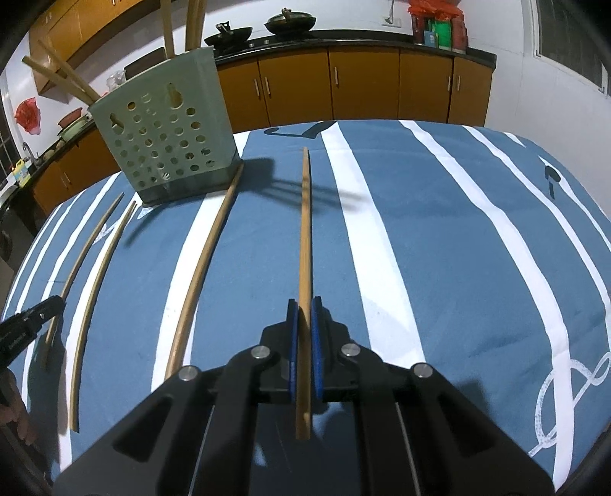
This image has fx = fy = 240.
Taking the spot at (434, 319) as the reference, how far behind it is the spot at (113, 295) in depth in inches?

1.4

What depth would a depth sensor at the camera report for the spot at (406, 322) in inches?

4.8

distance from the spot at (138, 181) to the spot at (151, 372) in inches?

8.0

Camera-to-spot at (235, 210) range in inches?

8.0

